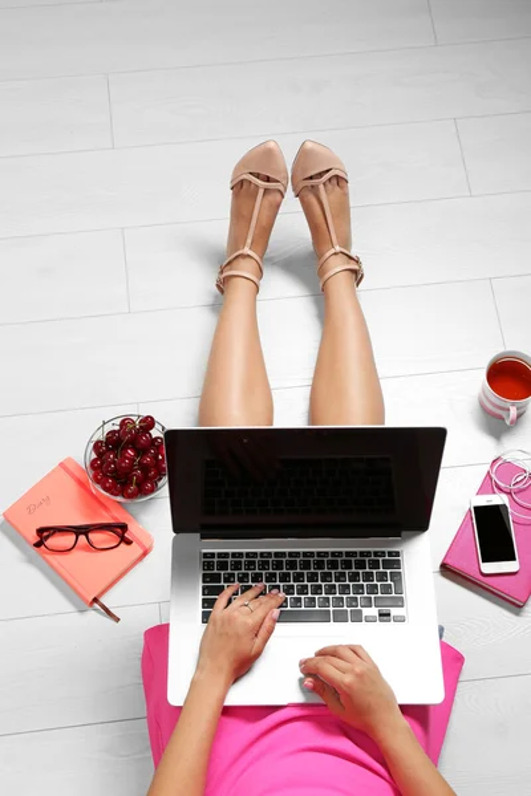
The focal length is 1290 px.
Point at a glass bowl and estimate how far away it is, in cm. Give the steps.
Position in the image: (101, 435)
Edge pixels: (110, 418), (132, 502)
Size in the image = √((132 - 110)² + (502 - 418)²) = 87 px
Physical size ≈ 13.1 cm
Distance from the camera = focal length × physical size / size in the image = 1290 × 13.1 / 87 = 194.2 cm
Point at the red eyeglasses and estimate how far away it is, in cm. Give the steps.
Position in the image: (90, 533)
Edge pixels: (33, 543), (130, 539)
Size in the image = √((130 - 33)² + (543 - 539)²) = 97 px
Physical size ≈ 14.2 cm
Distance from the camera = focal length × physical size / size in the image = 1290 × 14.2 / 97 = 188.8 cm
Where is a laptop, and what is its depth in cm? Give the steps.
Position in the image: (308, 548)
Edge pixels: (167, 468), (436, 622)
Size in the image = √((436 - 167)² + (622 - 468)²) = 310 px
Physical size ≈ 39.8 cm
Distance from the camera = focal length × physical size / size in the image = 1290 × 39.8 / 310 = 165.6 cm
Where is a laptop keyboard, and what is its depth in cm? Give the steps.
Position in the image: (313, 584)
Edge pixels: (202, 573), (401, 592)
Size in the image = √((401 - 202)² + (592 - 573)²) = 200 px
Physical size ≈ 26.2 cm
Distance from the camera = focal length × physical size / size in the image = 1290 × 26.2 / 200 = 169.0 cm
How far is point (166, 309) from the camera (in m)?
2.023
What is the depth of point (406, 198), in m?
2.088
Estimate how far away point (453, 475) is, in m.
1.940
